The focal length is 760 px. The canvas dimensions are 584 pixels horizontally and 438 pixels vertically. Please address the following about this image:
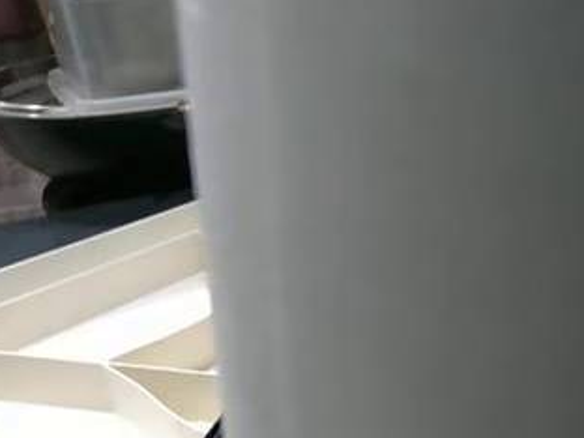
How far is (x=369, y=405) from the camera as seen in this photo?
45 millimetres

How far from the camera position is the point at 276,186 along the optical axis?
0.045 metres

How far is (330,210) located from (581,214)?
1.4cm

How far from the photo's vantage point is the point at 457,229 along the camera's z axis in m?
0.041

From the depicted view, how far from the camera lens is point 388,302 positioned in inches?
1.69

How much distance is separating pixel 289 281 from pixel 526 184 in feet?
0.050

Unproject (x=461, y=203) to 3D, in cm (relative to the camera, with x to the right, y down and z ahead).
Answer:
(0.9, -0.1, 4.0)

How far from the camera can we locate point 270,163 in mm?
45

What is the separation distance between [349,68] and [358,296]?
0.042 ft

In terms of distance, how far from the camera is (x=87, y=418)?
0.400 metres

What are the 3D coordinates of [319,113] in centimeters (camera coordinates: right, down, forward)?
(0.2, -0.6, 4.3)

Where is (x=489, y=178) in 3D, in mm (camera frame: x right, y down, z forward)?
(11, -2, 40)

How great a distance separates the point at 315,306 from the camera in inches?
1.77

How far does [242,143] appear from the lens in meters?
0.046

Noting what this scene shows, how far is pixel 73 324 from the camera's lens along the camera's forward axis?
1.716 ft
